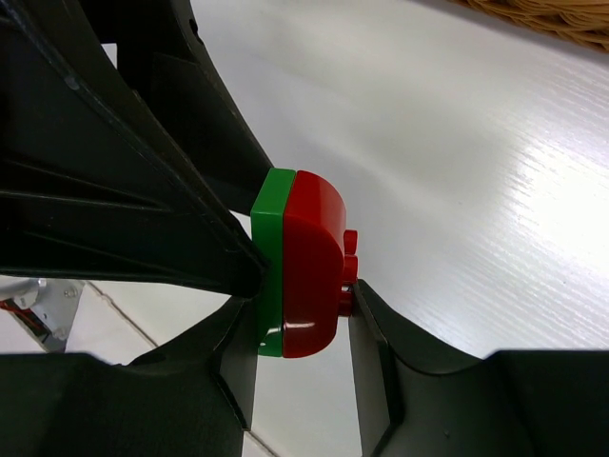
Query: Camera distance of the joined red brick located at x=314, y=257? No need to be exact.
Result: Close to 4 inches.
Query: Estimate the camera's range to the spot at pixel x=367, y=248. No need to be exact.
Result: 11 inches, roughly.
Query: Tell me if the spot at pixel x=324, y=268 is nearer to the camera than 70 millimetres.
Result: no
